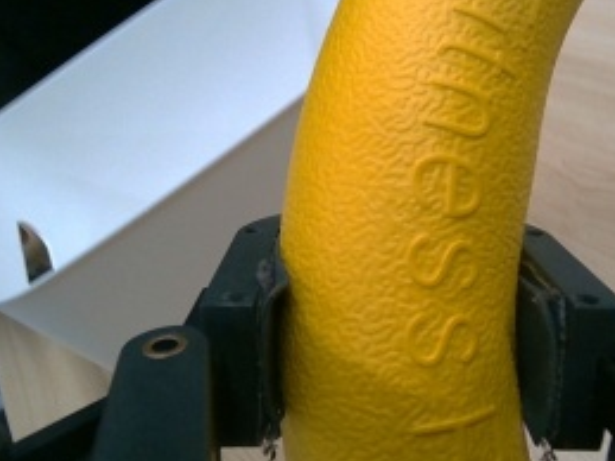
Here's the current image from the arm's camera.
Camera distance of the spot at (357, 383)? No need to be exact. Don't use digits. Three inches.
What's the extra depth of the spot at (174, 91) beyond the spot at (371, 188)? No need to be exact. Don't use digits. Twelve inches.
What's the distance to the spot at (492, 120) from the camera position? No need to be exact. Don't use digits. Three inches.
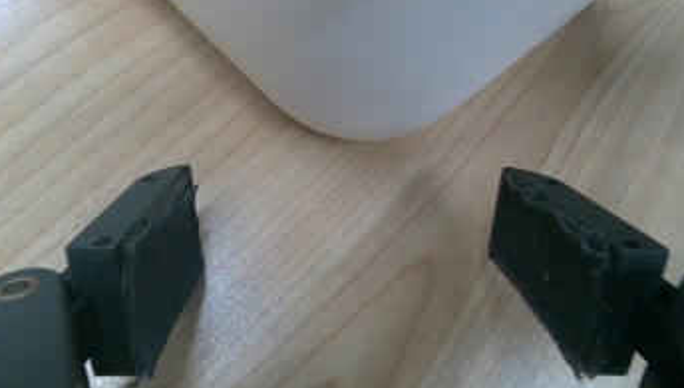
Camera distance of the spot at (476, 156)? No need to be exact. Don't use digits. Five inches.
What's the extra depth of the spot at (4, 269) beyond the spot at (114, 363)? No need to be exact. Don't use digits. One inch.
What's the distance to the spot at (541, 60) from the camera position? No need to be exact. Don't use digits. Six inches.
